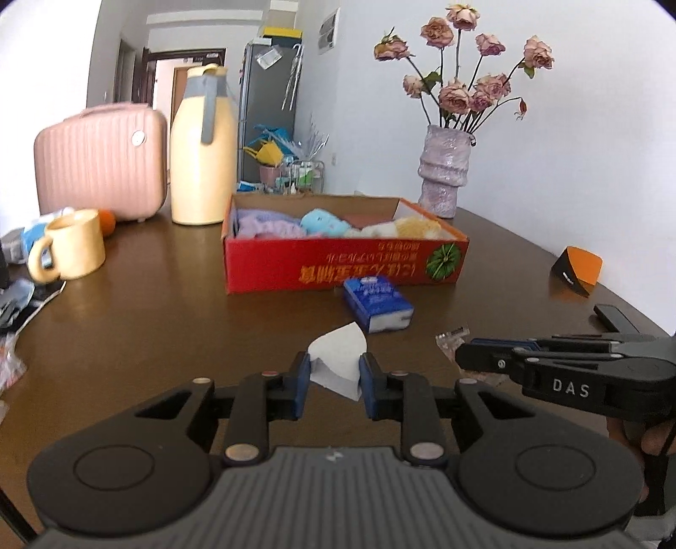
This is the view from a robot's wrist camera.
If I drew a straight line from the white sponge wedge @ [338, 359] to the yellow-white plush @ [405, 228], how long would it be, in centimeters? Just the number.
36.3
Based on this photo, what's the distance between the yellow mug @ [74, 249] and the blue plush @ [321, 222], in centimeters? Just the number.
39.2
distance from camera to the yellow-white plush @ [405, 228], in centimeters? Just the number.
46.7
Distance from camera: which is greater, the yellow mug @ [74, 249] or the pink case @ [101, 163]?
pink case
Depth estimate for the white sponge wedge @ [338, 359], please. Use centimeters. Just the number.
14.0
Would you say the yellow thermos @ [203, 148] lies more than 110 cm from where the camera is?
Nope
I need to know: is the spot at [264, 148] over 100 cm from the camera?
Yep
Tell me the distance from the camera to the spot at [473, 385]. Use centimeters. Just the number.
8.8
